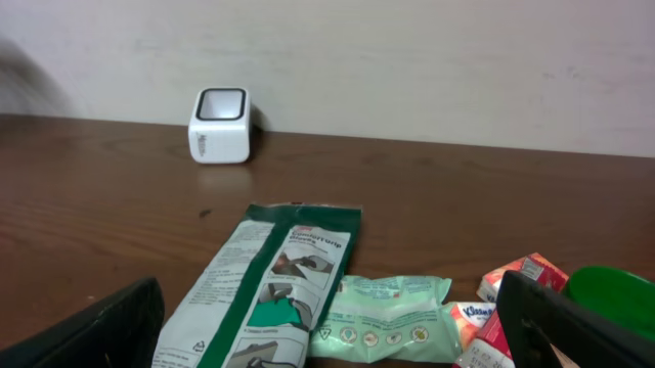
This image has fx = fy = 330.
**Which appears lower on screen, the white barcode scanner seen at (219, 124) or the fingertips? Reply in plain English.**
The fingertips are lower in the image.

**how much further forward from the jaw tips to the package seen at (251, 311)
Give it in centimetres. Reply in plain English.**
Estimated 11.8 cm.

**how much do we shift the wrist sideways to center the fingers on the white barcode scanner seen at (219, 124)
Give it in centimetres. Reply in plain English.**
Maybe 15.8 cm to the left.

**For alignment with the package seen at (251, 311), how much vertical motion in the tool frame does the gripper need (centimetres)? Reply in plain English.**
That's 12.5 cm down, gripper frame.

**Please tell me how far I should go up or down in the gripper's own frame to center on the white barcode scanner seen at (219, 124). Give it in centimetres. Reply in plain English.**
The up/down move of the end effector in its own frame that lines it up with the white barcode scanner seen at (219, 124) is 5.3 cm down.

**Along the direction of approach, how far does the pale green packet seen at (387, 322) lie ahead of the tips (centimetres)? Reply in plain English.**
I'd say 11.9 cm.

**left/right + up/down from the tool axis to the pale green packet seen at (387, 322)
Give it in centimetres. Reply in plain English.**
4.8 cm to the right and 13.6 cm down, then it's aligned.

